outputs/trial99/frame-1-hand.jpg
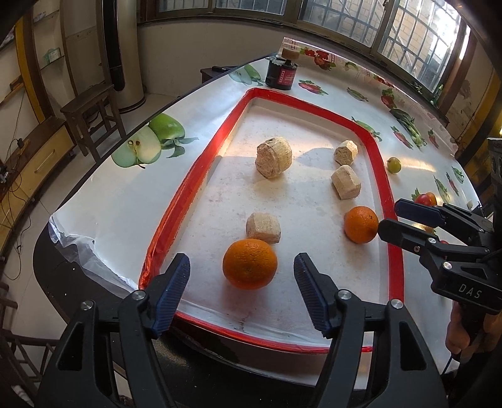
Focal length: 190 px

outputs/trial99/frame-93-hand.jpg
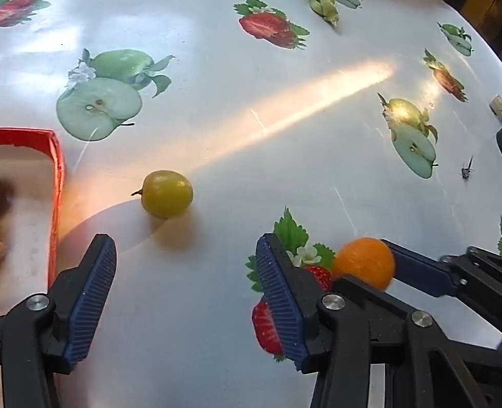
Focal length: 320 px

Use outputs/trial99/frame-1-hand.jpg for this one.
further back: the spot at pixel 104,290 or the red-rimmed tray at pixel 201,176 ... The red-rimmed tray at pixel 201,176
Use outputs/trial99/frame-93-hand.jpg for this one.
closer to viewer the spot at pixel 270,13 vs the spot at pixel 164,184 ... The spot at pixel 164,184
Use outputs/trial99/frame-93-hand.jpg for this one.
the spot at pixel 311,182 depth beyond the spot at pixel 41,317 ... 14.6 cm
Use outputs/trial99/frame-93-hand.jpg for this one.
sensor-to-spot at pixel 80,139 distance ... 17.6 cm
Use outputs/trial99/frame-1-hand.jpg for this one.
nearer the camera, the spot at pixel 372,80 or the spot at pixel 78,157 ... The spot at pixel 372,80
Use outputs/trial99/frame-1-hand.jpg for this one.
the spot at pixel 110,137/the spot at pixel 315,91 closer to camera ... The spot at pixel 315,91
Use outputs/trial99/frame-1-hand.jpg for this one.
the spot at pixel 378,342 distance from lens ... 5.2 cm
